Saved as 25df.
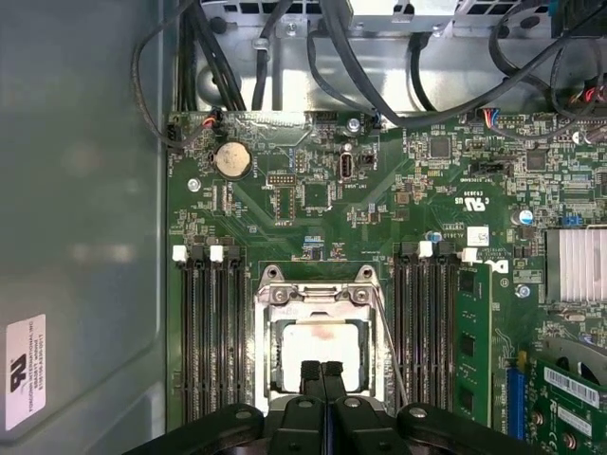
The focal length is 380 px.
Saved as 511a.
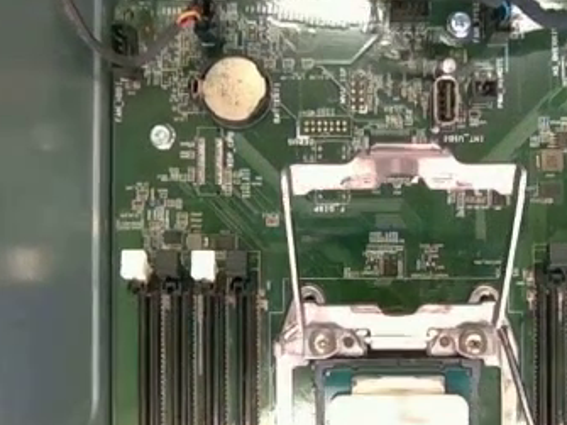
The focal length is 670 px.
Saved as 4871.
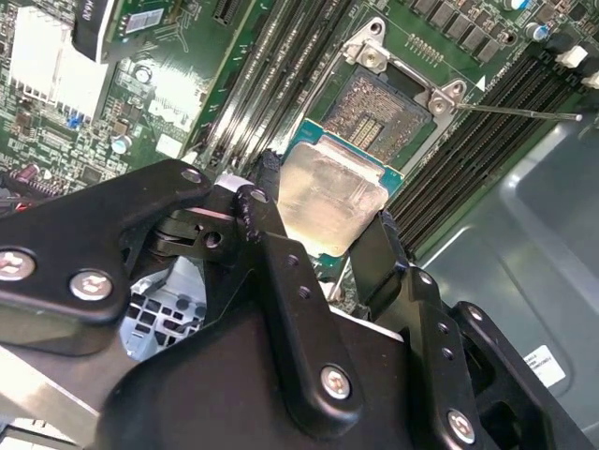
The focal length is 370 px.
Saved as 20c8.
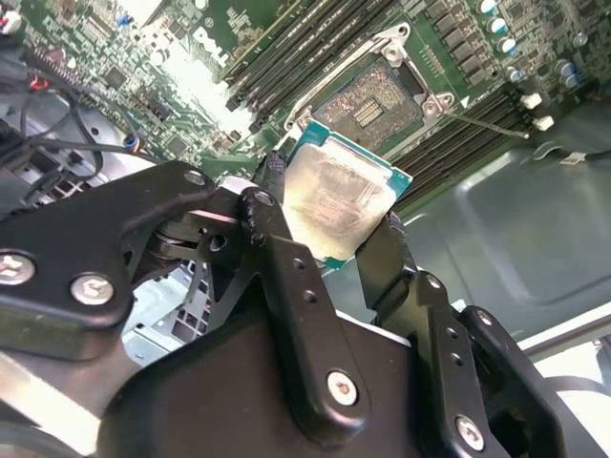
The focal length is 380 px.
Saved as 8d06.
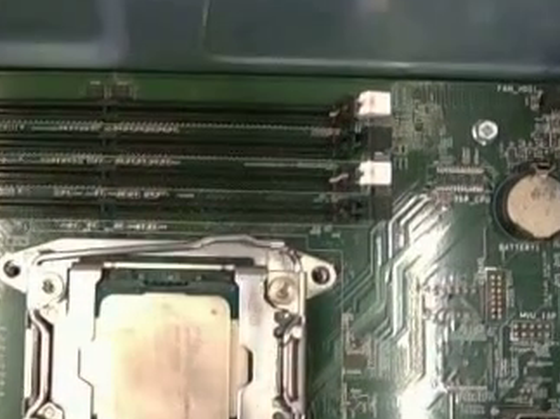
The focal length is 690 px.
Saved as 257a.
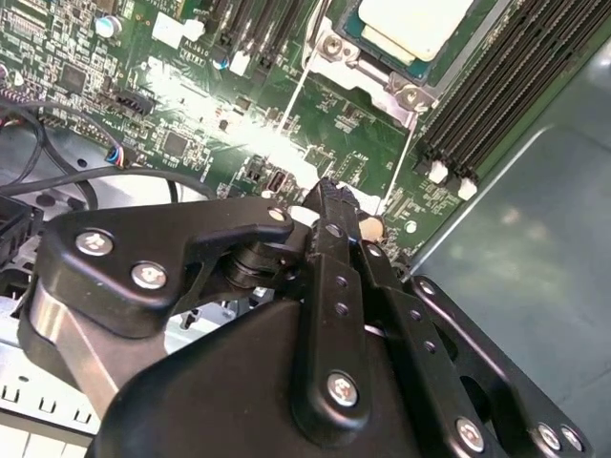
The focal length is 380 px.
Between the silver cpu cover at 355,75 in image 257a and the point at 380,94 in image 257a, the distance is 1.5 centimetres.
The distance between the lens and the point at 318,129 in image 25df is 22.4 centimetres.
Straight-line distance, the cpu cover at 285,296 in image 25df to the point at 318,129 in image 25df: 10.0 centimetres.
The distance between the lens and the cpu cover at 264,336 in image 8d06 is 20.3 centimetres.
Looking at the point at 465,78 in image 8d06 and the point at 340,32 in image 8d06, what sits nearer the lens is the point at 340,32 in image 8d06.
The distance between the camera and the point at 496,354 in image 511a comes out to 20.2 centimetres.
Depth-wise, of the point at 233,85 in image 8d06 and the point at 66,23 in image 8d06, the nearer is the point at 66,23 in image 8d06.
